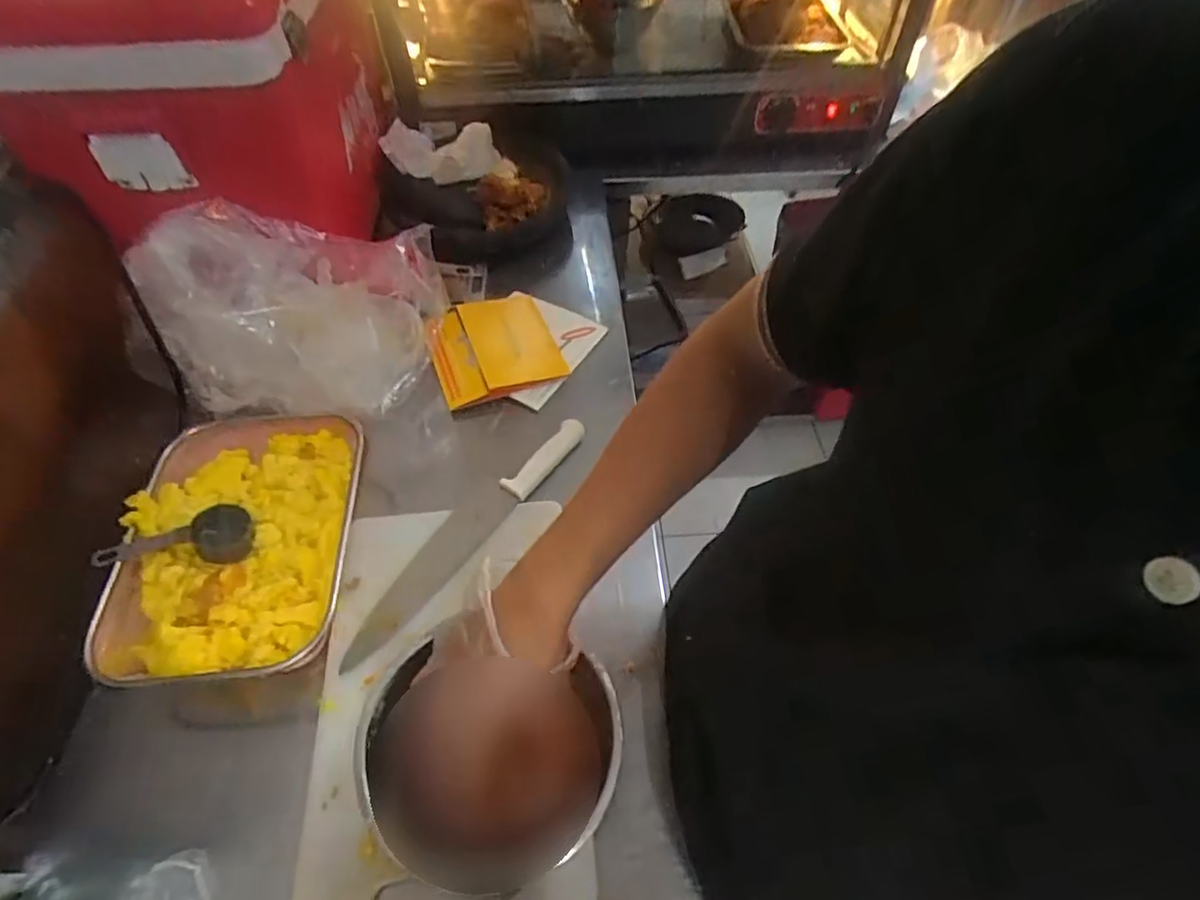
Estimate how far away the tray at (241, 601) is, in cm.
62.5
